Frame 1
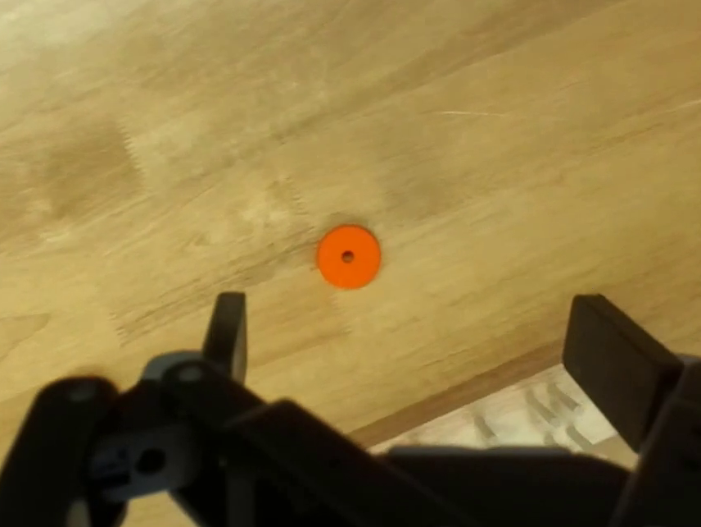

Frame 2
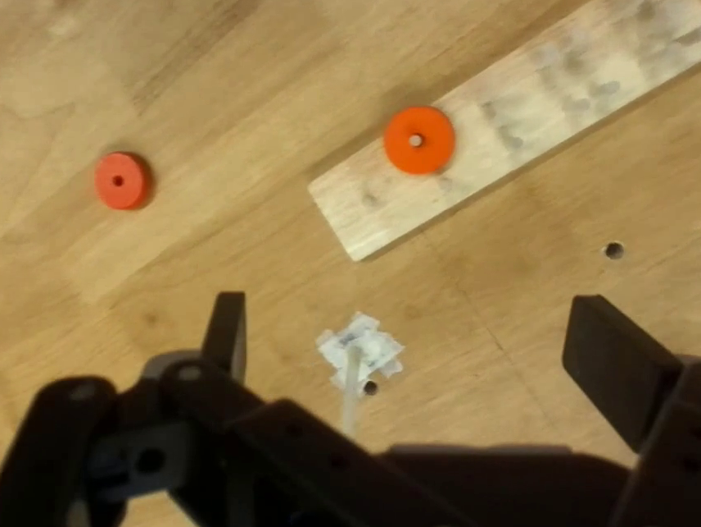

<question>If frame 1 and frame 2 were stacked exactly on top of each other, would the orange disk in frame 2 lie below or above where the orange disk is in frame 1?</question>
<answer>Above.</answer>
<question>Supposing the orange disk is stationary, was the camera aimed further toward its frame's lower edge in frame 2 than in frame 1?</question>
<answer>Yes.</answer>
